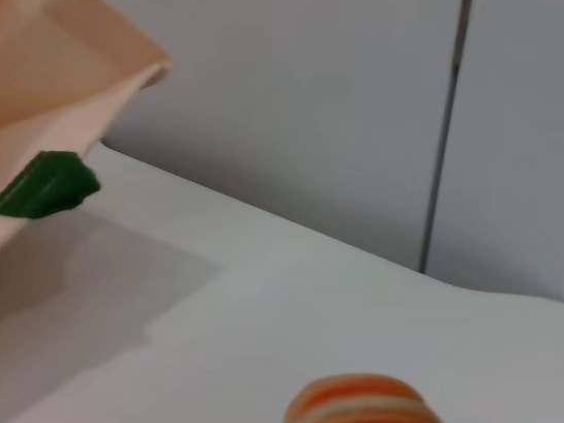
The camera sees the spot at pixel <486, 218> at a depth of 36.8 cm.
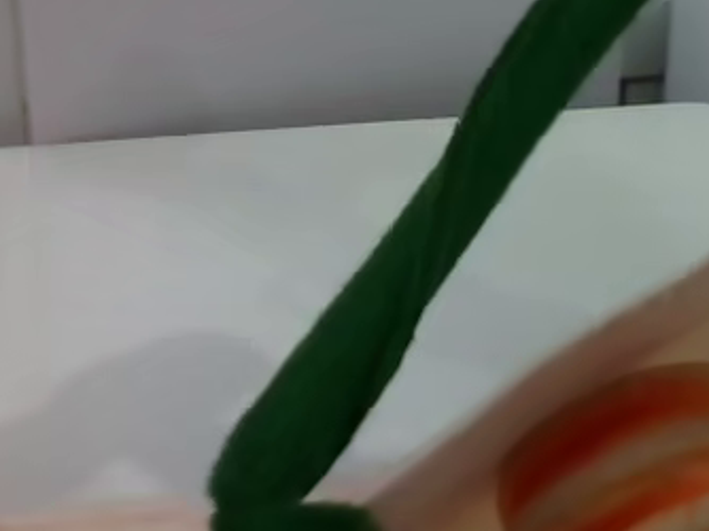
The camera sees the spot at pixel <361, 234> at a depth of 71.5 cm.
